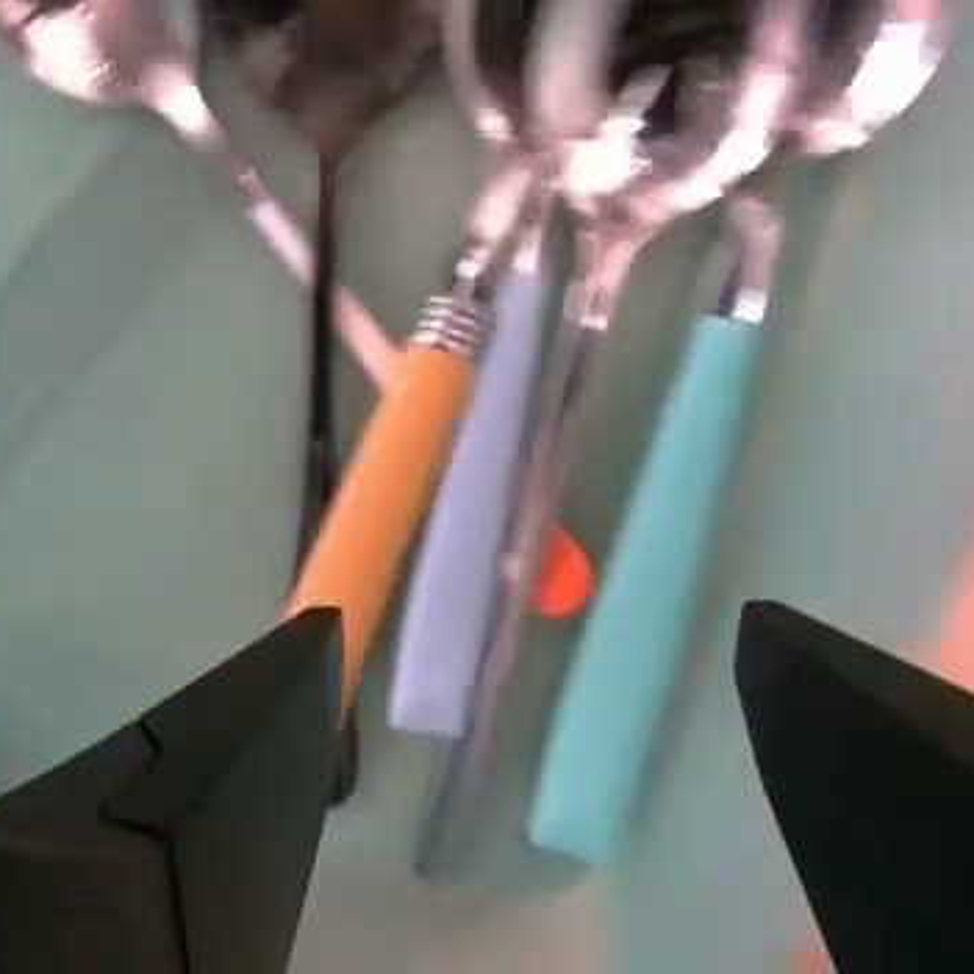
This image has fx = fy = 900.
the pale blue handle seen at (639, 622) span: 4.3 inches
distance between the pale blue handle seen at (639, 622) and the metal spoon seen at (881, 54): 4.2 inches
